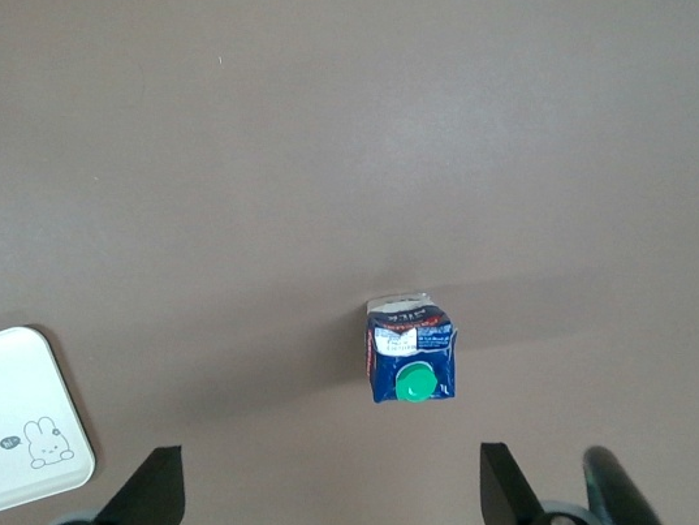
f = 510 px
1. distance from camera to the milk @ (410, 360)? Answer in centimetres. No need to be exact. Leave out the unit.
42
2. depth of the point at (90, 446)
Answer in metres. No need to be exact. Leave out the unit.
0.65
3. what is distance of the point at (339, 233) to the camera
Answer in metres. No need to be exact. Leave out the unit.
0.60
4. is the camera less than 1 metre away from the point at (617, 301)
yes
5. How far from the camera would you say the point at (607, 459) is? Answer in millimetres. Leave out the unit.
198
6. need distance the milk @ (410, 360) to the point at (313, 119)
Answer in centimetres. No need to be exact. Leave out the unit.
31
